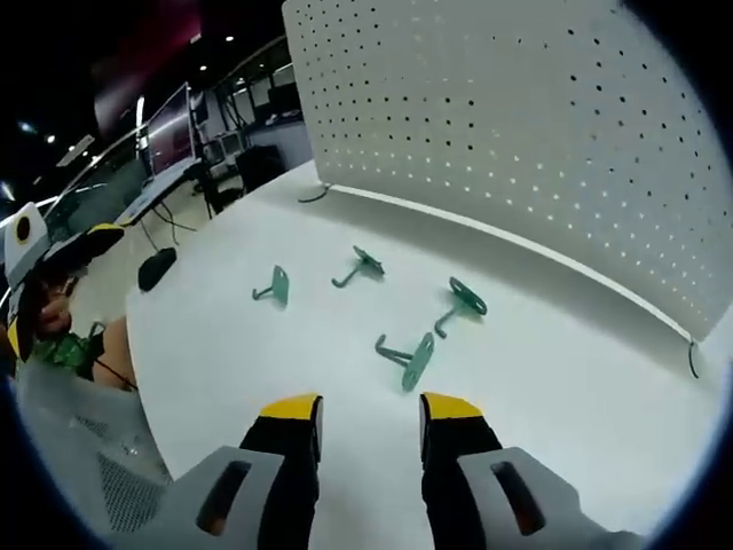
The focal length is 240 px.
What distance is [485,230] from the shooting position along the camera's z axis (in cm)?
27.0

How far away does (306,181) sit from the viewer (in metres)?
0.45

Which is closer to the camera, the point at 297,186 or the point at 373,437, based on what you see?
the point at 373,437

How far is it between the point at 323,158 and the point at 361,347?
321mm

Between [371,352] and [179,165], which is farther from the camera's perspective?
[179,165]

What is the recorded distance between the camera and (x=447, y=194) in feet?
0.90

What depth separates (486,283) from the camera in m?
0.21

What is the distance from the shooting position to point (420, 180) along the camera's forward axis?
284 mm

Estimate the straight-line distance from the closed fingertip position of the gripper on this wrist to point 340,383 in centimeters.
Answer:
5.5

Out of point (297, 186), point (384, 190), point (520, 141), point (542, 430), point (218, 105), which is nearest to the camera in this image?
point (542, 430)

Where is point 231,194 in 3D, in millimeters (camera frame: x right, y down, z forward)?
(-1785, -1150, 2612)

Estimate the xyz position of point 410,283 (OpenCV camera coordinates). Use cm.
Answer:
(3.8, 0.0, 22.7)

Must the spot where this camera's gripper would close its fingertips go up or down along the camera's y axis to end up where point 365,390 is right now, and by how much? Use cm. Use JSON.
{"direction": "down", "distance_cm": 2.1}

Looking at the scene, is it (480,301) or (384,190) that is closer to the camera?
(480,301)

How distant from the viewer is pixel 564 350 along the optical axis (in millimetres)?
151

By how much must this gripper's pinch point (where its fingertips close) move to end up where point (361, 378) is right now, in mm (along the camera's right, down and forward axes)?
(-18, 15, 40)

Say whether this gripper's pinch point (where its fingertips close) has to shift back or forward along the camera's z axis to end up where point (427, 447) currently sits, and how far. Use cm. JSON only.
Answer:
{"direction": "back", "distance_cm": 5.6}

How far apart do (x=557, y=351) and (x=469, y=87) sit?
256 mm

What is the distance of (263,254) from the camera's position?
0.29 m

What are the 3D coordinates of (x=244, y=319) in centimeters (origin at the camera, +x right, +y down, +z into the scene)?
(-12.8, 3.7, 22.2)

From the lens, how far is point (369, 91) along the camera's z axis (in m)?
0.23

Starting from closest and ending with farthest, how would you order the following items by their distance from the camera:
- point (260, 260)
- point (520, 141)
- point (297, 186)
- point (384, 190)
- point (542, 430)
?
point (542, 430), point (520, 141), point (260, 260), point (384, 190), point (297, 186)

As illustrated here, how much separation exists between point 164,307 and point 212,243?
0.14m

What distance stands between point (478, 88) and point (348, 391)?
0.959 feet

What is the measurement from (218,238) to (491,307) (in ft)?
1.35

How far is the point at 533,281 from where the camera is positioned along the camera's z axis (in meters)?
0.21

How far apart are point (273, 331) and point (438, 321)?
146 mm
